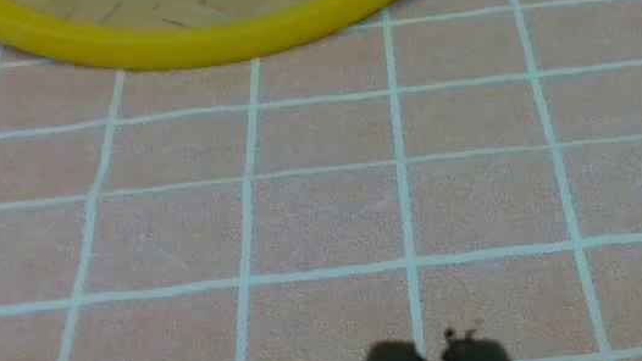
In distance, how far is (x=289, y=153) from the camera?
0.355 metres

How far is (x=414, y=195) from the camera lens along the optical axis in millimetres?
332

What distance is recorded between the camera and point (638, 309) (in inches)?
11.40

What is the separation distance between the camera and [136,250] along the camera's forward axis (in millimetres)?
333

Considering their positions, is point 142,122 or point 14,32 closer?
point 142,122

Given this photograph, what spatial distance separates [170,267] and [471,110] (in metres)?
0.109

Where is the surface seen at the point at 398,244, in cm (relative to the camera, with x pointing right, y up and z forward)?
(2.2, -1.9, 31.9)

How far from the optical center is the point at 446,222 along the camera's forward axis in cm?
32.3

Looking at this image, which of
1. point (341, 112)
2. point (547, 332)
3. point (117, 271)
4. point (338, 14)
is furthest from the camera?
point (338, 14)

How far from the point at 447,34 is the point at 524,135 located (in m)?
0.061

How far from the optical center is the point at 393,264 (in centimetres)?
31.4

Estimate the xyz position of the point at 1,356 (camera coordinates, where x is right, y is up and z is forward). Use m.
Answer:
(-0.086, -0.048, 0.310)

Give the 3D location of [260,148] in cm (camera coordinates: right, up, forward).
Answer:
(-1.9, 1.1, 35.9)

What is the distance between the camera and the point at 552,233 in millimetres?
314

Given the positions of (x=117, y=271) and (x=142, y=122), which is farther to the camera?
(x=142, y=122)

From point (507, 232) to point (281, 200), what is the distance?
0.231 feet

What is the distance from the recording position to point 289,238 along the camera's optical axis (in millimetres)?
327

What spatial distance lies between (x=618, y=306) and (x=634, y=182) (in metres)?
0.048

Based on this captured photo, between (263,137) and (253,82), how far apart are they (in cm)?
3.1

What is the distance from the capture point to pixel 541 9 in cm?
39.2

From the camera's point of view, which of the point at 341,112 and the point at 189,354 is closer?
the point at 189,354

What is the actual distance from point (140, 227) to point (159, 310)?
0.035 metres

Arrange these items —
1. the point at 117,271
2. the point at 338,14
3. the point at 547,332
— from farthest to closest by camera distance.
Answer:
the point at 338,14
the point at 117,271
the point at 547,332
